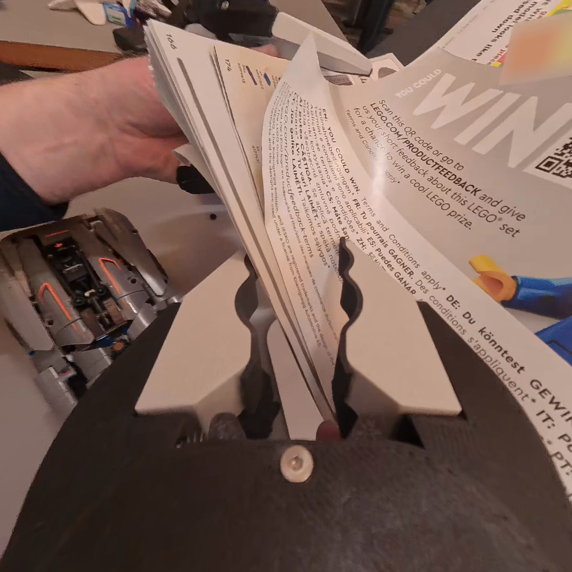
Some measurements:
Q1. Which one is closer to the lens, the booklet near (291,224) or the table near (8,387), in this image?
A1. The booklet.

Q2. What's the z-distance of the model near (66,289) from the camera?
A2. About 0.237 m.

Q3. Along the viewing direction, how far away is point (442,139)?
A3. About 0.156 m.

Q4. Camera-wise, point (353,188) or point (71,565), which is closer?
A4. Point (71,565).

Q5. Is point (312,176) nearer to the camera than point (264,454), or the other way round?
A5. Point (264,454).

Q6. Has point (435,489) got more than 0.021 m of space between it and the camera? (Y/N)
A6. Y.

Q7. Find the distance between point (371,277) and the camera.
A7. About 0.103 m.

